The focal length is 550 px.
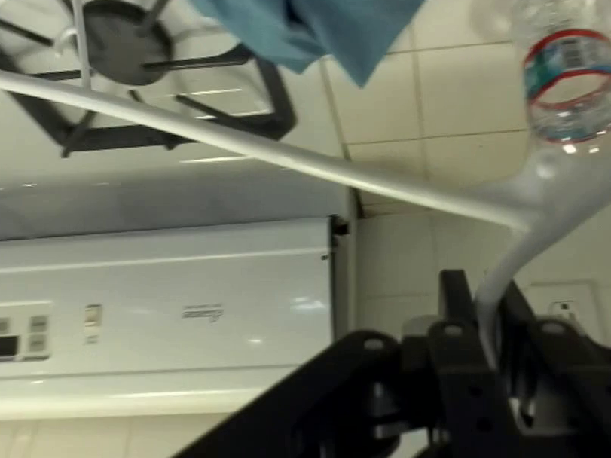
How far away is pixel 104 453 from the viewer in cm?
62.9

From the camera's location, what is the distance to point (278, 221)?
22.36 inches

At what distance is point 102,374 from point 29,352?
82 millimetres

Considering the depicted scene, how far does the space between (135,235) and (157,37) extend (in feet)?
0.65

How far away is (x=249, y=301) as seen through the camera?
540 mm

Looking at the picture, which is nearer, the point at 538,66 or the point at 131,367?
the point at 538,66

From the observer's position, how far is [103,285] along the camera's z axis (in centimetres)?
57.2

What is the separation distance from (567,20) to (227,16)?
0.23 meters

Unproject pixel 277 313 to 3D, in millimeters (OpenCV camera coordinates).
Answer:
(-25, 81, 530)

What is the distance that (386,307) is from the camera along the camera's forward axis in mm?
640

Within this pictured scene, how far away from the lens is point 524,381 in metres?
0.13

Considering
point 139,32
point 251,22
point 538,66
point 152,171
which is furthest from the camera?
point 152,171

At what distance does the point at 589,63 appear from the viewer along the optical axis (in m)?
0.32

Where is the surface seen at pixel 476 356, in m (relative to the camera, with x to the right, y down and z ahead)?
(0.036, 0.027, 0.111)

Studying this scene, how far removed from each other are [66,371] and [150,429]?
0.12 metres

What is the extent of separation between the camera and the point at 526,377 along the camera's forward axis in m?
0.12

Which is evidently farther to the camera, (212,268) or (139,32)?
(212,268)

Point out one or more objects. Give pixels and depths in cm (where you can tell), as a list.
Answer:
- white hanger (571, 199)
- barcode (574, 53): 32.8 cm
